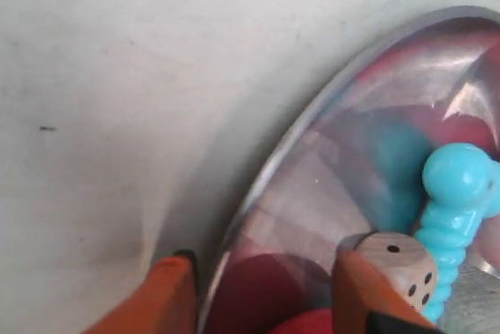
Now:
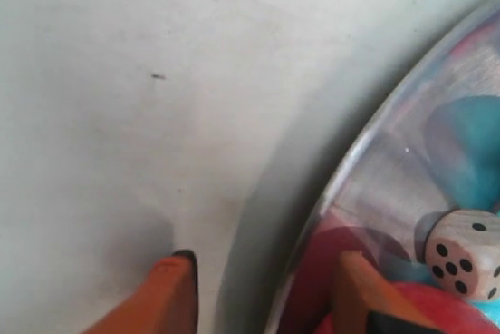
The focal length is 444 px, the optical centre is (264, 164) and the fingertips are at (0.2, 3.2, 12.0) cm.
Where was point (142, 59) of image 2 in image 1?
[27, 114]
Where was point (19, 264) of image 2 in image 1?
out of view
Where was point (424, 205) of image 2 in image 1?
[343, 230]
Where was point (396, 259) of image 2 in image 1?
[320, 283]
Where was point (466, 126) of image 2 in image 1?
[377, 149]
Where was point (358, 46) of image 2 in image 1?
[256, 88]
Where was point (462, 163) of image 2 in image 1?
[375, 189]
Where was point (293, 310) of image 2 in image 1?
out of view
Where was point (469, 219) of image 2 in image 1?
[385, 241]
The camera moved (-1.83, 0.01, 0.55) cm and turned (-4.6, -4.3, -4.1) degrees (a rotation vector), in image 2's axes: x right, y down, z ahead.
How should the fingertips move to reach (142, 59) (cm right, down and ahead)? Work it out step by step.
In image 1: (27, 114)
Lens distortion: small
With the camera's turn undone = (27, 114) rotated by (4.6, 4.3, 4.1) degrees = (71, 65)
Disparity in x = 71 − 142 = -71 px
Pixels from centre = 71 − 264 = -193 px
Depth = (focal length × move right − pixels from centre × move ahead) ÷ disparity = (444 × (-1.83) − (-193) × 0.55) ÷ (-71) = (-812.52 − (-106.15)) ÷ (-71) = -706.37 ÷ (-71) = 9.9 cm
Right of the camera = (x − centre x) × depth ÷ focal length = (142 − 264) × 9.9 ÷ 444 = -2.7 cm
Down from the camera = (y − centre y) × depth ÷ focal length = (59 − 164) × 9.9 ÷ 444 = -2.3 cm
From the fingertips = (right, down, depth) − fingertips = (-2.7, -2.3, 9.9) − (0.2, 3.2, 12.0) = (-2.9, -5.5, -2.1) cm
Between the fingers? no
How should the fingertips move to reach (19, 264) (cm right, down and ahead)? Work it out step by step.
In image 1: out of view, so can't triangulate
Depth ≈ 10.8 cm
Right of the camera = (x − centre x) × depth ÷ focal length = (19 − 264) × 10.8 ÷ 444 = -6.0 cm
Down from the camera = (y − centre y) × depth ÷ focal length = (264 − 164) × 10.8 ÷ 444 = 2.4 cm
From the fingertips = (right, down, depth) − fingertips = (-6.0, 2.4, 10.8) − (0.2, 3.2, 12.0) = (-6.2, -0.8, -1.2) cm
Between the fingers? no
